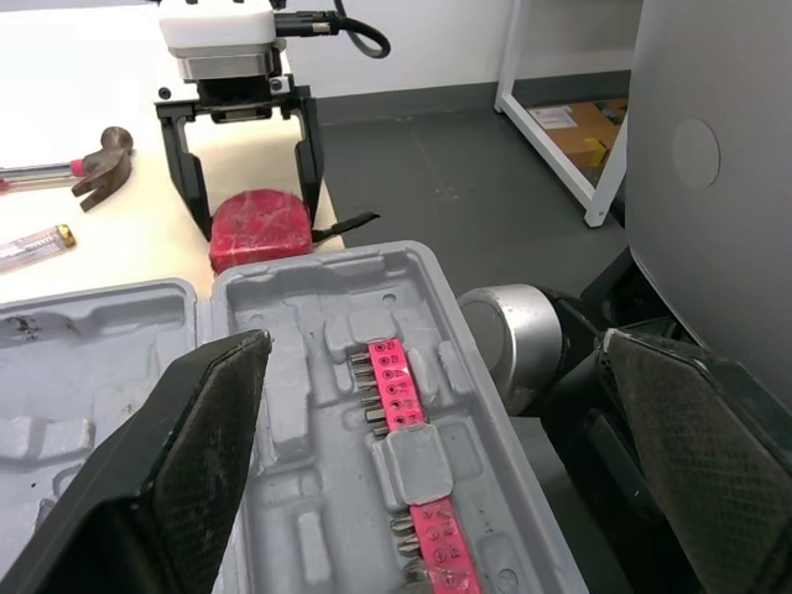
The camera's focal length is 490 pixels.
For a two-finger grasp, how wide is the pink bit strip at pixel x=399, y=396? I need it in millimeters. The pink bit strip at pixel x=399, y=396: about 16 millimeters.
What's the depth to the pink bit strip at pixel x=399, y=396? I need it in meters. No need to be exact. Its depth is about 0.22 meters.
